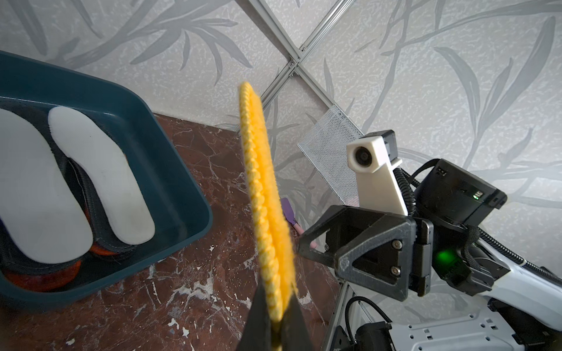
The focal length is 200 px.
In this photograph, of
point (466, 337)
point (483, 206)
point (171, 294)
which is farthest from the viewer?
point (466, 337)

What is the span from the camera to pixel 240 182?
647 millimetres

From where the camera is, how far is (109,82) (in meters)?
0.387

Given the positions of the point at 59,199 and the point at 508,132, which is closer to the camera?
the point at 59,199

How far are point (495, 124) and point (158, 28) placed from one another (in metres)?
0.908

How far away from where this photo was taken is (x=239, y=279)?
16.37 inches

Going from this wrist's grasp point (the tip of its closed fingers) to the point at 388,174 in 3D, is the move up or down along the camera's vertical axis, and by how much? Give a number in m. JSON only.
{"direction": "up", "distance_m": 0.050}

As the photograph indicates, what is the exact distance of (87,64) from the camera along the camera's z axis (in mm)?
411

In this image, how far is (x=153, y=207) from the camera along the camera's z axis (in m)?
0.372

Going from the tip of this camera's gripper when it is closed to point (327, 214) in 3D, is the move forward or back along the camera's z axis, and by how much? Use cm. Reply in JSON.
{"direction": "forward", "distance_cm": 12.5}

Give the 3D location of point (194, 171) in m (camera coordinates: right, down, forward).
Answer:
(-0.226, -0.007, 0.523)

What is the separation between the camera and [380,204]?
0.205 meters

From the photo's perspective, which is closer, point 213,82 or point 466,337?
point 466,337

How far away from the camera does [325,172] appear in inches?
26.28

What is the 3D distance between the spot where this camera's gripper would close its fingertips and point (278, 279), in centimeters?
3.4

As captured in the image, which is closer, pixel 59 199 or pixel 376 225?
pixel 376 225

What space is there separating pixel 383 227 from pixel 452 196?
0.102 metres

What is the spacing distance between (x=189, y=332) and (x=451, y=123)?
2.665ft

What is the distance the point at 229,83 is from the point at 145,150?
38.4 cm

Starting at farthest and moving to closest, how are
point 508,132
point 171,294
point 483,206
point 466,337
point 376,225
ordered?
point 508,132, point 466,337, point 171,294, point 483,206, point 376,225

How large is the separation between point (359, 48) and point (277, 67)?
0.996 ft

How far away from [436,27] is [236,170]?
75.6cm

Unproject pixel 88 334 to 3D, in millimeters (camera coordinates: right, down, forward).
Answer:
(-219, 172, 225)

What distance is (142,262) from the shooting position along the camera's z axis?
24.1cm

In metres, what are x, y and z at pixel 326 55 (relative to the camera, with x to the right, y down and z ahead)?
(0.178, -0.424, 0.750)

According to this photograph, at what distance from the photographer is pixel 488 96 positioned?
1.834 feet

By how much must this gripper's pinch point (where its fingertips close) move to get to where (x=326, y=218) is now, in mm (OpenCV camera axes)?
(50, -6, 115)
